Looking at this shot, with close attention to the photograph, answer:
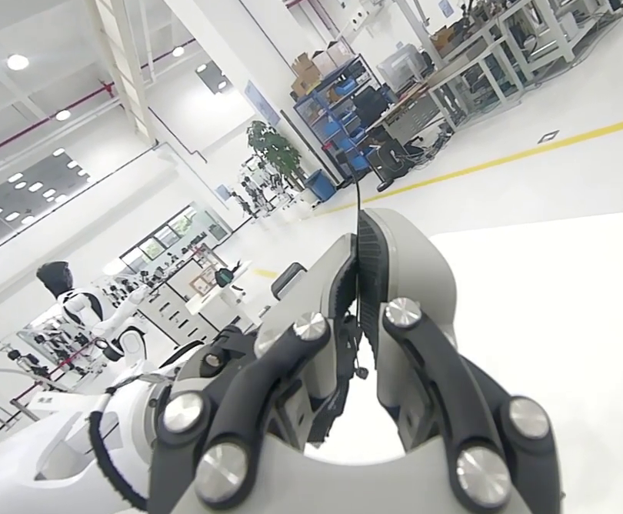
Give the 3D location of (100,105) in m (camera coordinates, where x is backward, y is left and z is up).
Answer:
(-6.622, 3.789, 2.802)

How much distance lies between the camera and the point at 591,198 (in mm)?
1490

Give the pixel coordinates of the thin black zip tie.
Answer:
(358, 202)

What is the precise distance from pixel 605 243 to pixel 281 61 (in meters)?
4.860

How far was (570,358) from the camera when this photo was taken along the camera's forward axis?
32.5 cm

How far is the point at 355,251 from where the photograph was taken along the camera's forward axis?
0.129 meters

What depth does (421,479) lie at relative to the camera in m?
0.067

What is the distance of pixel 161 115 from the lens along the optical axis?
6.638 meters

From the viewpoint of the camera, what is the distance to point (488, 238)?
1.917 feet

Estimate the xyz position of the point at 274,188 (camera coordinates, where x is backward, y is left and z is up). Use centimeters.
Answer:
(-631.6, 62.9, 128.3)

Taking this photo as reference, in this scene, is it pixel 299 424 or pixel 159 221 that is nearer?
pixel 299 424

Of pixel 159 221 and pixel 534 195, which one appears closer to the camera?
pixel 534 195

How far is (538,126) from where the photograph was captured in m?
2.401

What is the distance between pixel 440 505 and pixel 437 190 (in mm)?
3169

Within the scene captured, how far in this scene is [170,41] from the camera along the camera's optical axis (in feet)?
19.991

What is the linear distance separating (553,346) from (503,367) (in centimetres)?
5.9

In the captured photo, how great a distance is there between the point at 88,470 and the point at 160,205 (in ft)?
23.576

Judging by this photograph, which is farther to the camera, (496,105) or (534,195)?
(496,105)
